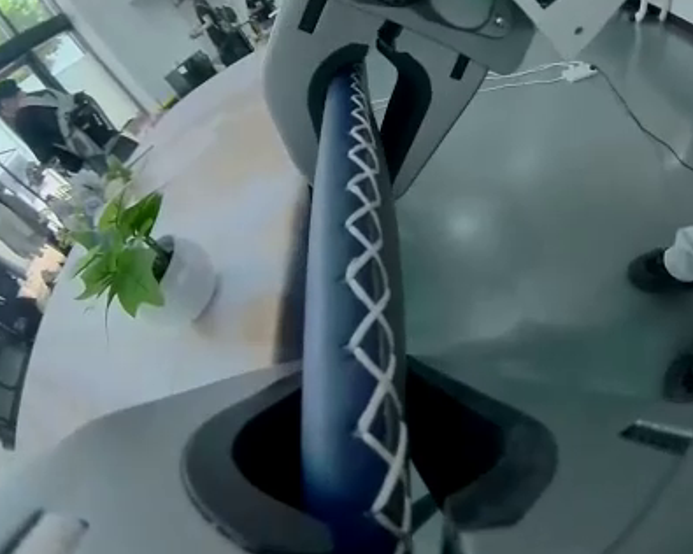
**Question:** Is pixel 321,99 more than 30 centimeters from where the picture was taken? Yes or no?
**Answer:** no

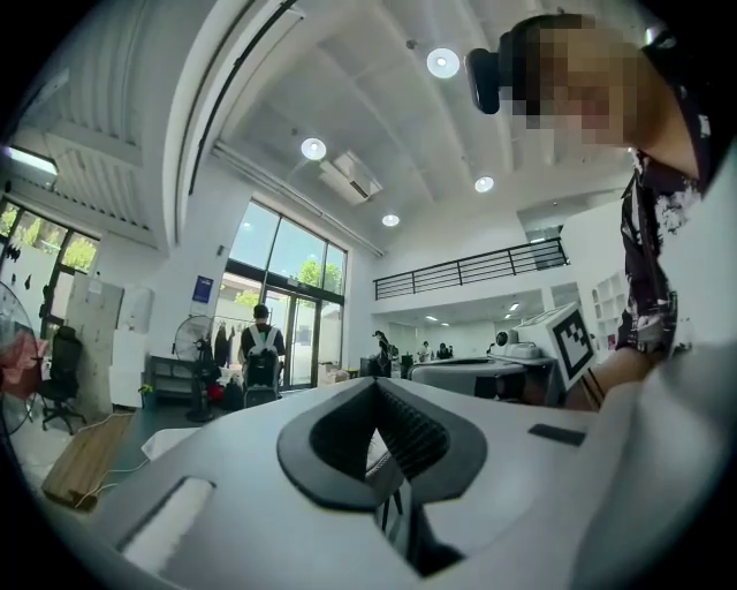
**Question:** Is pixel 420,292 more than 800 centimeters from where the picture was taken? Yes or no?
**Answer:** no

